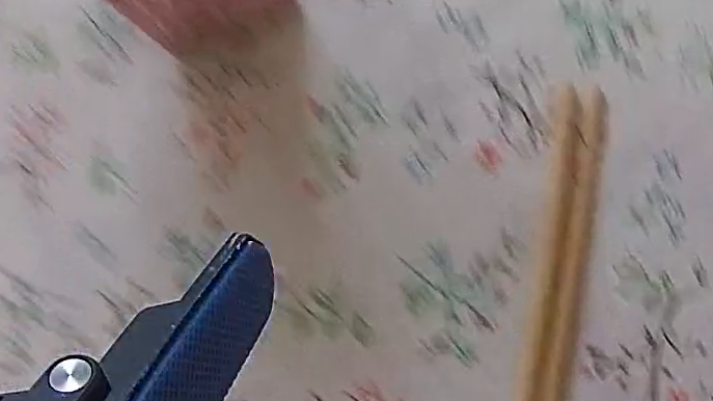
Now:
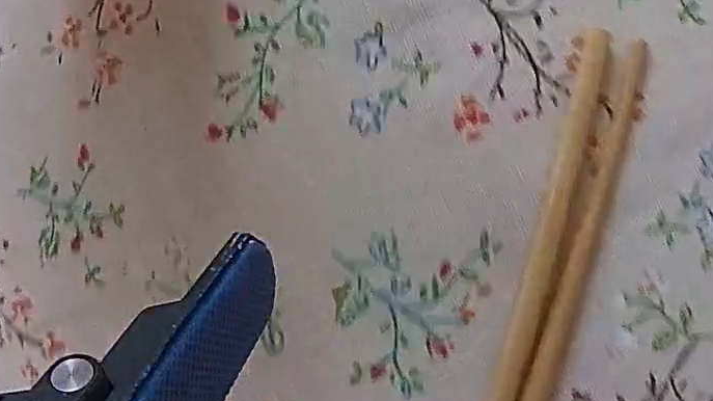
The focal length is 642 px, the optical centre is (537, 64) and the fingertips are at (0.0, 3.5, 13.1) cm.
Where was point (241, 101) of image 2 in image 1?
[328, 166]
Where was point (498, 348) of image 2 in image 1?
[525, 319]
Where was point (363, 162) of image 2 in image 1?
[417, 195]
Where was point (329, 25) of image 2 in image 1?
[384, 108]
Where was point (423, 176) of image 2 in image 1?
[460, 199]
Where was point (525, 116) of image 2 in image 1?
[525, 151]
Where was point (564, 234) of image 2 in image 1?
[561, 229]
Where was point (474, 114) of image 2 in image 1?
[490, 154]
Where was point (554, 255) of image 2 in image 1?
[556, 245]
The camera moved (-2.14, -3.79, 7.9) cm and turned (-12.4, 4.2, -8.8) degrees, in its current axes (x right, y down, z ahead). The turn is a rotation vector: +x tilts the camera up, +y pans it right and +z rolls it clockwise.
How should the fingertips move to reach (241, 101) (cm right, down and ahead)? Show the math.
In image 1: (328, 166)
Lens distortion: large, but it has little effect on this depth
Without the rotation = (328, 166) rotated by (12.4, -4.2, 8.8) degrees = (273, -10)
Parallax in y = -10 - 101 = -111 px
Pixels from centre = -10 - 64 = -74 px
Depth = (focal length * move down - pixels from centre * move ahead) / parallax = (642 * (-3.79) - (-74) * 7.9) / (-111) = (-2433.18 - (-584.6)) / (-111) = -1848.58 / (-111) = 16.7 cm
Right of the camera ~ -8.3 cm
Down from the camera ~ 1.0 cm
Offset = (right, down, depth) - fingertips = (-8.3, 1.0, 16.7) - (0.0, 3.5, 13.1) = (-8.3, -2.5, 3.6) cm
If I closed now, would that point be between the fingertips? no
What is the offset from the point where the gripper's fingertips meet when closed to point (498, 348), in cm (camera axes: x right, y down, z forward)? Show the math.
In image 1: (525, 319)
Lens distortion: large, but it has little effect on this depth
Without the rotation = (525, 319) rotated by (12.4, -4.2, 8.8) degrees = (453, 162)
Parallax in y = 162 - 348 = -186 px
Pixels from centre = 162 - 64 = 98 px
Depth = (focal length * move down - pixels from centre * move ahead) / parallax = (642 * (-3.79) - 98 * 7.9) / (-186) = (-2433.18 - 774.2) / (-186) = -3207.38 / (-186) = 17.2 cm
Right of the camera ~ -1.1 cm
Down from the camera ~ 8.2 cm
Offset = (right, down, depth) - fingertips = (-1.1, 8.2, 17.2) - (0.0, 3.5, 13.1) = (-1.1, 4.7, 4.1) cm
If I closed now, would that point be between the fingertips? no
